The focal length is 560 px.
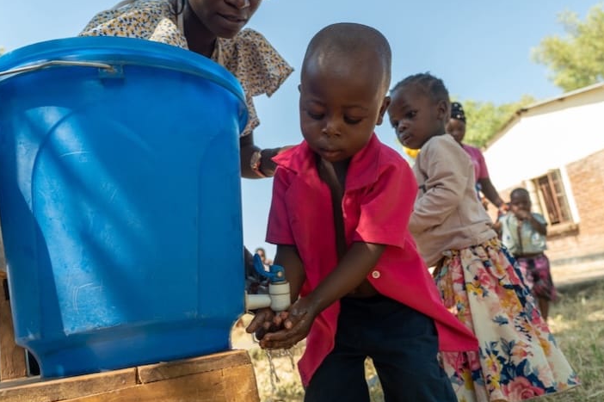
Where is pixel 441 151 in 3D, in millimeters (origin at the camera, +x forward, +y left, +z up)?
(2323, -579, 203)

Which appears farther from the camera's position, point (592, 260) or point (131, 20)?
point (592, 260)

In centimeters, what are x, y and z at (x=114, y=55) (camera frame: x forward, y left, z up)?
(93, 31, 24)

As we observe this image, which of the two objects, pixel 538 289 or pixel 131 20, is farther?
pixel 538 289

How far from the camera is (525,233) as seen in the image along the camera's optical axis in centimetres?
497

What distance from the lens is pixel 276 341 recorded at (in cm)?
130

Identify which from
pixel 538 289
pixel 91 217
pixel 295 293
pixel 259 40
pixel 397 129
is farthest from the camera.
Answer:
pixel 538 289

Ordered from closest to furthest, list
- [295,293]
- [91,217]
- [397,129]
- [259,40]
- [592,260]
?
[91,217] < [295,293] < [259,40] < [397,129] < [592,260]

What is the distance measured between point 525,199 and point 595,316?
47.9 inches

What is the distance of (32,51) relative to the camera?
0.93 m

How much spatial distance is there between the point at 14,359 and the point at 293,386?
90.1 inches

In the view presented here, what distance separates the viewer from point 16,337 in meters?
0.98

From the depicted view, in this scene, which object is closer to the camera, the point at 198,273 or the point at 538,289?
the point at 198,273

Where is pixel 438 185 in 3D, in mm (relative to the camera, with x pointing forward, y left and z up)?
(2279, -555, 63)

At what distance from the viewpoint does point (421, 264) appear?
1.66 m

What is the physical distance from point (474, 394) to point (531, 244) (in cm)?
316

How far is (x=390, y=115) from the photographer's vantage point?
8.59 ft

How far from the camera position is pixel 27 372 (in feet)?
4.80

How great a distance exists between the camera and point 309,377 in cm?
167

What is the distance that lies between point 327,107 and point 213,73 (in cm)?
52

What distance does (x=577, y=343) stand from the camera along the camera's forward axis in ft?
11.5

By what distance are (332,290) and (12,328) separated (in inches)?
32.6

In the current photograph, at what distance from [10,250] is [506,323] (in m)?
1.75
